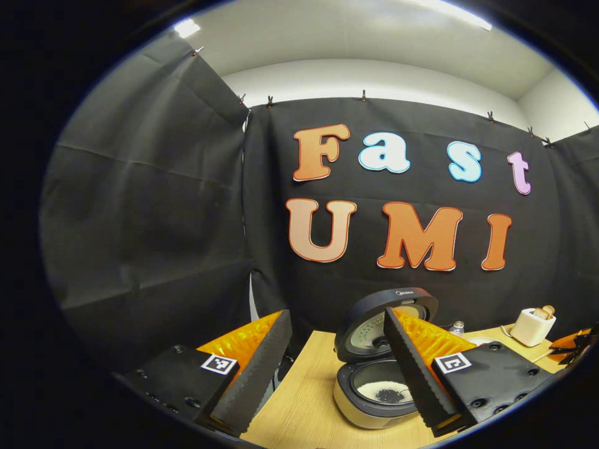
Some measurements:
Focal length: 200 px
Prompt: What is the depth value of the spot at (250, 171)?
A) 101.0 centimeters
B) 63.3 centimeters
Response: A

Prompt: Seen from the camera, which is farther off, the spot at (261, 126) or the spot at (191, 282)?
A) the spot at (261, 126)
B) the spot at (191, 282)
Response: A

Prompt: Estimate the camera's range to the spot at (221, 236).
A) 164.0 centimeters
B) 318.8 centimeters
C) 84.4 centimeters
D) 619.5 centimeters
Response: C

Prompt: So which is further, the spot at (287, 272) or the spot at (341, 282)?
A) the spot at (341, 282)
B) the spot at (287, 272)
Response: B

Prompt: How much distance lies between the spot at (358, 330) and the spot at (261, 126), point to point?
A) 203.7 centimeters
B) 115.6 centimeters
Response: B

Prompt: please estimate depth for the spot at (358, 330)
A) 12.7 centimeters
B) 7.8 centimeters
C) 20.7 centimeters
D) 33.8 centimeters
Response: D

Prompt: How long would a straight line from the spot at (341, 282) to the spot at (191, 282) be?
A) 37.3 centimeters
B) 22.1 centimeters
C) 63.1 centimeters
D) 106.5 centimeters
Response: C

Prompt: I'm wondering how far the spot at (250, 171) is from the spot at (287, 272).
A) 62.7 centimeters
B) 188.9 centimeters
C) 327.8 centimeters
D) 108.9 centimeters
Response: A

